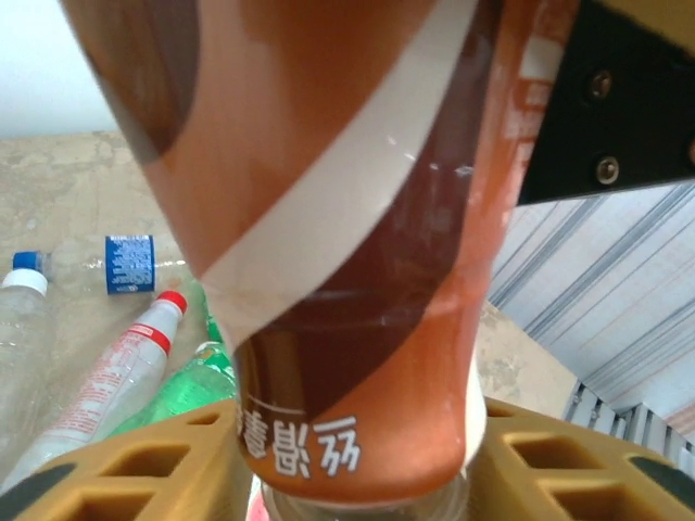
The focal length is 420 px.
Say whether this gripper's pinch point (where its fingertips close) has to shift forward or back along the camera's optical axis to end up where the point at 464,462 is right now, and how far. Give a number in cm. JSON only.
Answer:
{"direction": "back", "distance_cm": 2.9}

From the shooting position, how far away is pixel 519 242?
0.681 m

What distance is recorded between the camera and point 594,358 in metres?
0.658

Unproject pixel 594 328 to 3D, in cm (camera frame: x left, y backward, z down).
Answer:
(-38.7, -64.6, 10.9)

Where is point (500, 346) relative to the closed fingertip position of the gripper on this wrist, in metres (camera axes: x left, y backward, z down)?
(-0.223, -0.507, 0.093)

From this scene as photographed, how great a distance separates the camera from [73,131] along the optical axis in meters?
0.581

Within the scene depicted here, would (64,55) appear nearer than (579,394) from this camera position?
Yes

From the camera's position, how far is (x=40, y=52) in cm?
49.4

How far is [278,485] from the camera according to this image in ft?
0.207

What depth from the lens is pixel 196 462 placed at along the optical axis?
64 mm

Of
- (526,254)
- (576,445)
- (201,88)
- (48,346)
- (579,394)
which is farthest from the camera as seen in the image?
(526,254)

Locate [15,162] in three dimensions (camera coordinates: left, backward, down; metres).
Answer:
(0.387, -0.494, -0.113)

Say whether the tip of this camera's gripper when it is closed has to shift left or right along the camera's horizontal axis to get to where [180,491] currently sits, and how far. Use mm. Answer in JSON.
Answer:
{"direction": "left", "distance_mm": 23}

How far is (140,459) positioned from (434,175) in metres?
0.067

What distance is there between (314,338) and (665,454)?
73.1 cm

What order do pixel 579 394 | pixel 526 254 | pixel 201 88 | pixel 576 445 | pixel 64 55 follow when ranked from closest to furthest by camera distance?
1. pixel 201 88
2. pixel 576 445
3. pixel 64 55
4. pixel 579 394
5. pixel 526 254

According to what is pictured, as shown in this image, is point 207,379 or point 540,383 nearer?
point 207,379

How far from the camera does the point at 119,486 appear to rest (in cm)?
5.8

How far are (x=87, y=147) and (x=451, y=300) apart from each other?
2.102 feet

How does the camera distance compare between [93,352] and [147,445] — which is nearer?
[147,445]

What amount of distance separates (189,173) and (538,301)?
72.8 cm

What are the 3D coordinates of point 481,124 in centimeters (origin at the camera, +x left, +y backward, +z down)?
(-1.5, -4.4, -1.4)

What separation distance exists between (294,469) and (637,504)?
4.5 cm

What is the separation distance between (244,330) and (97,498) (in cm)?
3.3

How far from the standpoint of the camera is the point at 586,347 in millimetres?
660

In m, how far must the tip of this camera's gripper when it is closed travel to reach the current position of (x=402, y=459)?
0.037

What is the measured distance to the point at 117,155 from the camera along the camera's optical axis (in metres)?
0.573
